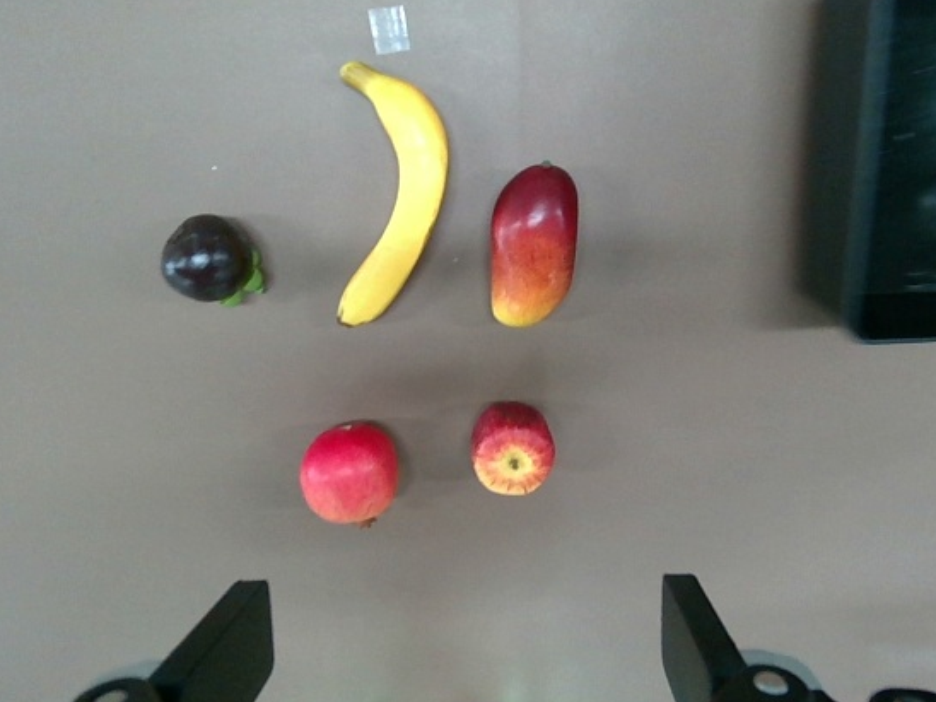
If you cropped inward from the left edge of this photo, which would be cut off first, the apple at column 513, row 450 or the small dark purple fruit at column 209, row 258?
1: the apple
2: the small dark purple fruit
2: the small dark purple fruit

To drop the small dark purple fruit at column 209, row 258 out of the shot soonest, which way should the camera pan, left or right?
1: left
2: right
2: right

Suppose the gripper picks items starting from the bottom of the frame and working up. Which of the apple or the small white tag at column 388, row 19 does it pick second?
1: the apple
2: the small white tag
2: the small white tag

